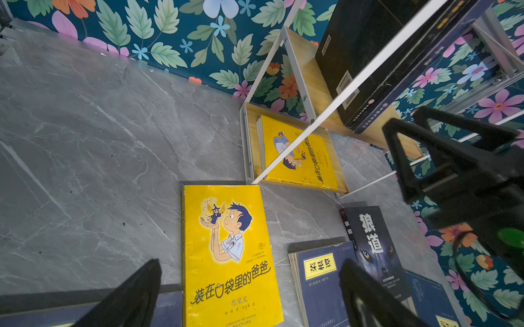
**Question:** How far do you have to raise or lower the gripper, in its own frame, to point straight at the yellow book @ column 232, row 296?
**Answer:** The gripper should go 197 millimeters down.

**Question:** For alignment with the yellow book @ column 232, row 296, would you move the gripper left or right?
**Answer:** Left, that's it.

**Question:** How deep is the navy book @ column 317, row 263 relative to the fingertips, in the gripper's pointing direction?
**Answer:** The navy book @ column 317, row 263: 177 millimeters.

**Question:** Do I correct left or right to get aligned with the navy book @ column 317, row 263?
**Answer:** Right, judging by the image.

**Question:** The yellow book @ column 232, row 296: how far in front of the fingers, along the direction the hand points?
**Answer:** The yellow book @ column 232, row 296 is 100 millimeters ahead.

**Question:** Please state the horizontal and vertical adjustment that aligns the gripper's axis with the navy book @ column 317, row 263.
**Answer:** You'd move 133 millimeters right and 235 millimeters down.

